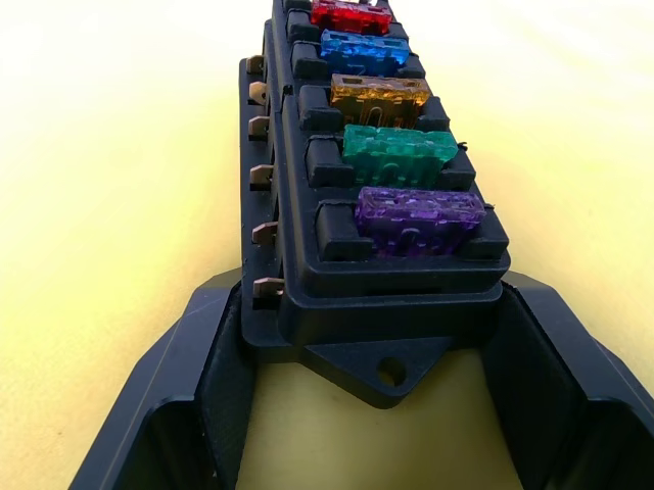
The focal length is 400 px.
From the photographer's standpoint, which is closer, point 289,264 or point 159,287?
point 289,264

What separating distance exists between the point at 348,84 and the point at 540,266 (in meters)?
0.070

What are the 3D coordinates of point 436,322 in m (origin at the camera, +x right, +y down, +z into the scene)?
(0.020, 0.015, 0.074)

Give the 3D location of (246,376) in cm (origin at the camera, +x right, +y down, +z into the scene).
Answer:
(-1.5, 2.5, 7.4)

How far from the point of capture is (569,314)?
0.069 m

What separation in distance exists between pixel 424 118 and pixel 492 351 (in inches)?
2.04

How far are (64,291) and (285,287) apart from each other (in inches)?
2.35

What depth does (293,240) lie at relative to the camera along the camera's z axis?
7.3 centimetres

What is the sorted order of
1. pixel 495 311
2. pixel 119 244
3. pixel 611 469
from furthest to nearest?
pixel 119 244
pixel 495 311
pixel 611 469

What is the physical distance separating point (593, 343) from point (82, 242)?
0.371ft

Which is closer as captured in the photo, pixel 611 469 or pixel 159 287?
pixel 611 469

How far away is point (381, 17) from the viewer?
0.112 metres

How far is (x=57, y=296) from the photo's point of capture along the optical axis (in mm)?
92

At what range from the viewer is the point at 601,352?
0.206 ft

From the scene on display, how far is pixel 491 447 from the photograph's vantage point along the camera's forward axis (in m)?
0.079

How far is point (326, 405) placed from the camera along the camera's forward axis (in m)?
0.082

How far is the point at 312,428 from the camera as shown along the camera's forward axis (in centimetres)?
8.0

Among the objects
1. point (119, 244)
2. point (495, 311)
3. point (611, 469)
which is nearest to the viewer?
point (611, 469)

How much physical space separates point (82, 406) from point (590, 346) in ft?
0.304

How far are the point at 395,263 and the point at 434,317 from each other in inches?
0.55

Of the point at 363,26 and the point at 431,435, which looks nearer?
the point at 431,435

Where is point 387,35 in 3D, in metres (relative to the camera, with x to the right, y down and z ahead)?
(0.017, -0.058, 0.113)

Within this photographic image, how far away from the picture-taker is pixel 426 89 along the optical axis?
0.094 metres
